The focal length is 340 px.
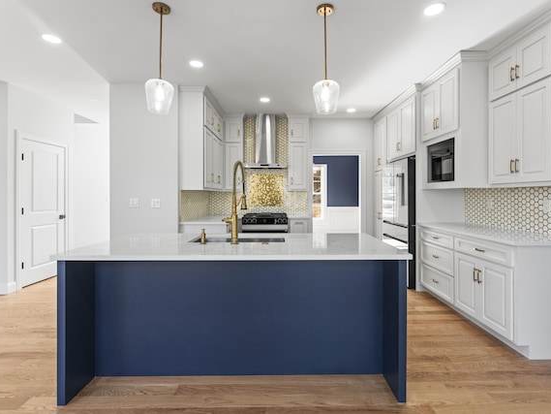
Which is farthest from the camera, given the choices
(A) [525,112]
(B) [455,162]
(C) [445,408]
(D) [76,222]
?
(D) [76,222]

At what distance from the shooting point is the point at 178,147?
4209 mm

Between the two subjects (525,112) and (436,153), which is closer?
(525,112)

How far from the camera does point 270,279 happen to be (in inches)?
88.4

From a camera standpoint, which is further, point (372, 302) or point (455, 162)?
point (455, 162)

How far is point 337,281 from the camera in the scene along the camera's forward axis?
7.33 ft

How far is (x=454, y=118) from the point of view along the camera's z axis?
3.46 metres

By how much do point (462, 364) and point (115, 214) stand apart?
12.4ft

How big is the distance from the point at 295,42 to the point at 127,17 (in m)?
1.37

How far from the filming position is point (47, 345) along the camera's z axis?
9.15ft

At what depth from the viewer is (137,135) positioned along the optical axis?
4119mm

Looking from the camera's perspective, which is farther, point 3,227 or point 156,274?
point 3,227

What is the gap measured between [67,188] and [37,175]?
60 cm

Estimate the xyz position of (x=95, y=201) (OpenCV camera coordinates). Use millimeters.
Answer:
(-3572, -116, 6901)

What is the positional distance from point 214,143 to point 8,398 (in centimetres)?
352

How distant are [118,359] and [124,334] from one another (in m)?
0.17

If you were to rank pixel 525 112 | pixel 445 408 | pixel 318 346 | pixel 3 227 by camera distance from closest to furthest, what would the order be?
1. pixel 445 408
2. pixel 318 346
3. pixel 525 112
4. pixel 3 227

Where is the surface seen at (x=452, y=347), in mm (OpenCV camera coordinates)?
(1401, 1109, 2678)

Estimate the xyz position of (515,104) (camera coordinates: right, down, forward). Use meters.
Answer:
(2.05, -0.88, 2.88)

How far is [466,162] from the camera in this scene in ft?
11.0

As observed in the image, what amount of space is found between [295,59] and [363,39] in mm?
716

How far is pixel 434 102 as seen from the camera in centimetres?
387

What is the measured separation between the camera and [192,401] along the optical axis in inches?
78.8
